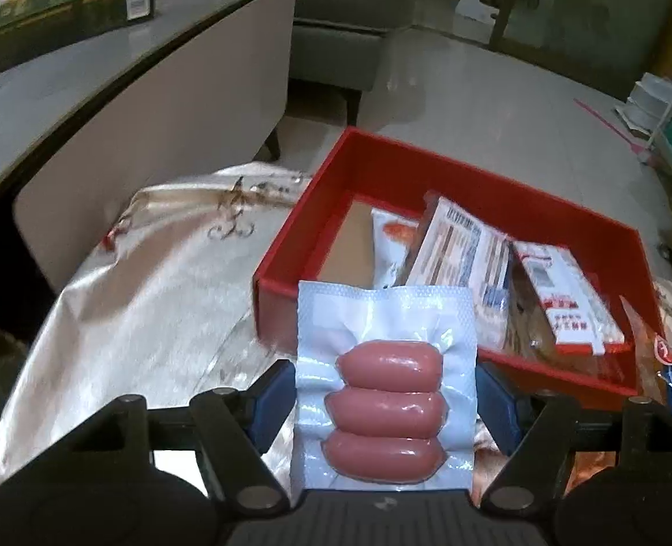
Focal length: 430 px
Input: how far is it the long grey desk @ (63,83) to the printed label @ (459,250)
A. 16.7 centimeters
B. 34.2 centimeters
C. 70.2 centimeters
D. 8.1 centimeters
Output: B
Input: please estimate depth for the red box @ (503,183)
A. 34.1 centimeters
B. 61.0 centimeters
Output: A
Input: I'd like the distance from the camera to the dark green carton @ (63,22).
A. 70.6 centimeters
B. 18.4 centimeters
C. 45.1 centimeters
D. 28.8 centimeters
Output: D
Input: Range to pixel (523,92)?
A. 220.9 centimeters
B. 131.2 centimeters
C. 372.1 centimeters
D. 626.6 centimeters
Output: B
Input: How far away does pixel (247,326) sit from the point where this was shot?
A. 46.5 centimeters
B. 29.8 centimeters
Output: B
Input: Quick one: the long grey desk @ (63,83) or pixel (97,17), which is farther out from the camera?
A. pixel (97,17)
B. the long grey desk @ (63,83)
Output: A
